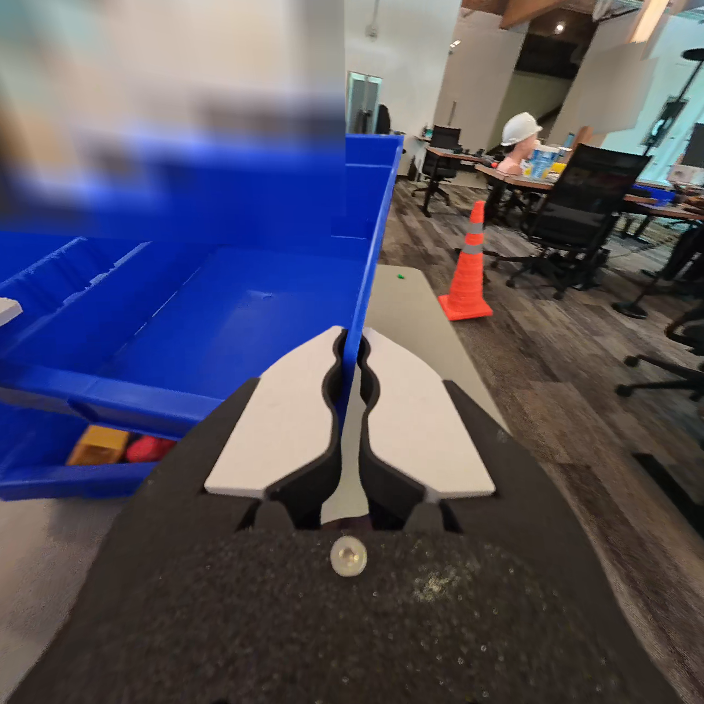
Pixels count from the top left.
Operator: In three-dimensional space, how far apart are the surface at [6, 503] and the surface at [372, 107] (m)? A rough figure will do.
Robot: around 2.1 metres
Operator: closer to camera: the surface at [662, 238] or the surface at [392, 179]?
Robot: the surface at [392, 179]
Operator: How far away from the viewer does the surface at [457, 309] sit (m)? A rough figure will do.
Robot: around 2.0 metres
